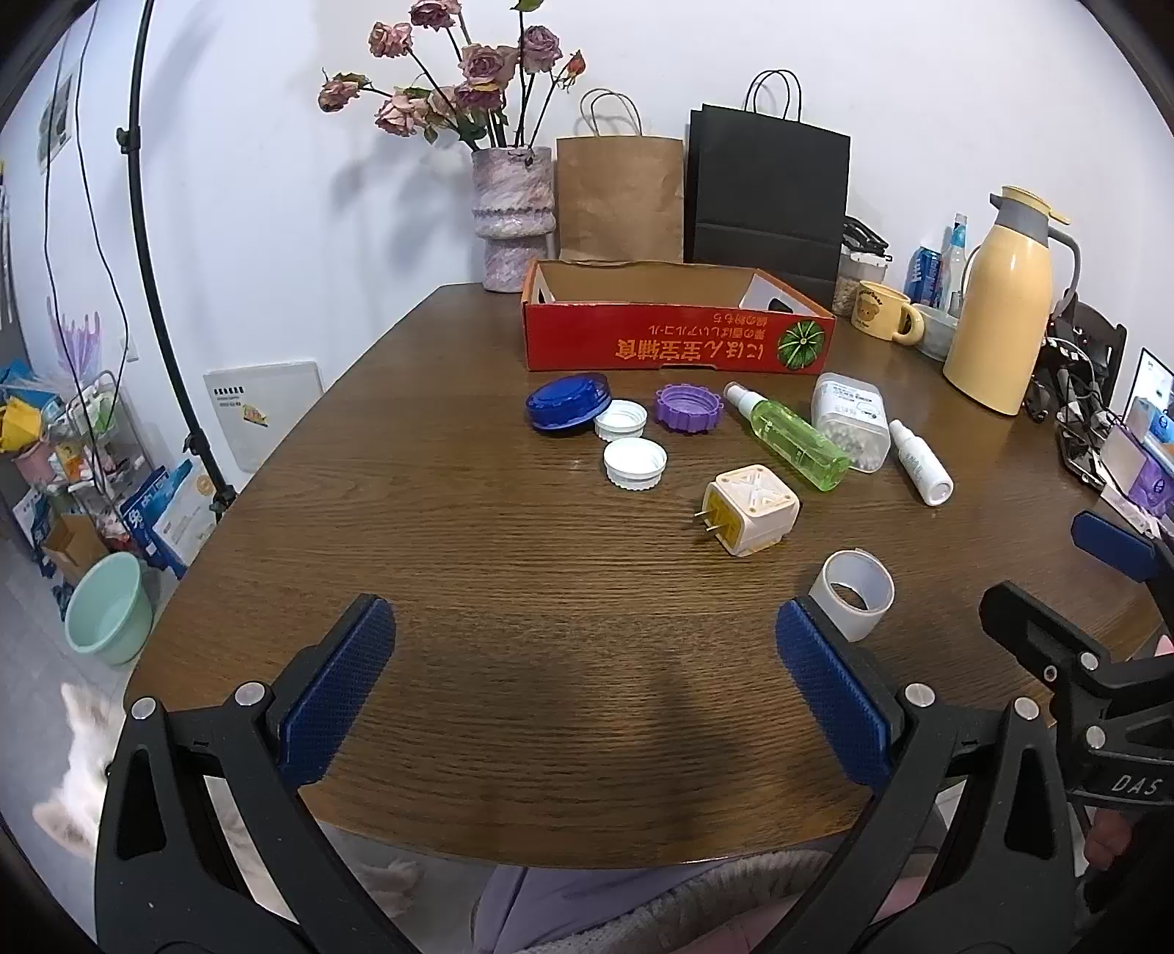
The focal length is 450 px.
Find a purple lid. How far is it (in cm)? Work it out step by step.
Location: (690, 409)
Edge pixels: (656, 402), (720, 414)
Size in the image = sqrt((720 - 656)**2 + (414 - 402)**2) = 65 px
Actual size ~ 5.1 cm
Depth = focal length * actual size / size in the image = 450 * 5.1 / 65 = 35.3 cm
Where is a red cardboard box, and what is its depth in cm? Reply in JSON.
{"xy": [588, 316], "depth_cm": 40.0}
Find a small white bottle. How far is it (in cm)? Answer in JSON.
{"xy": [915, 455], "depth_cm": 29.3}
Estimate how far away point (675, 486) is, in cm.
29.6
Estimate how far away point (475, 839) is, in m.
0.125
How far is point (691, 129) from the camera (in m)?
0.565
